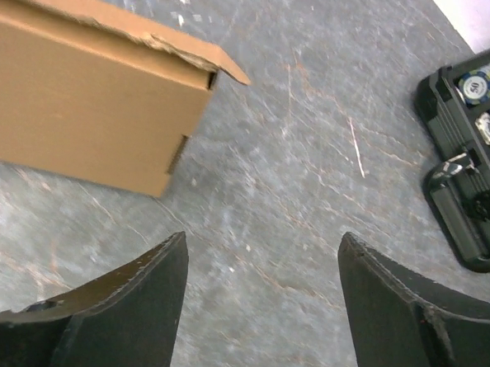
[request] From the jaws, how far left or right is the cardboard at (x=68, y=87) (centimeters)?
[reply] Left: 10.1 centimeters.
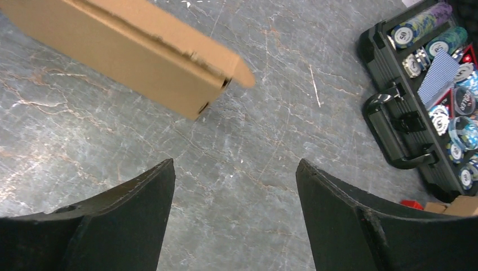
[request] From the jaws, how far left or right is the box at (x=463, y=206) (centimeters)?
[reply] Right: 33.6 centimeters.
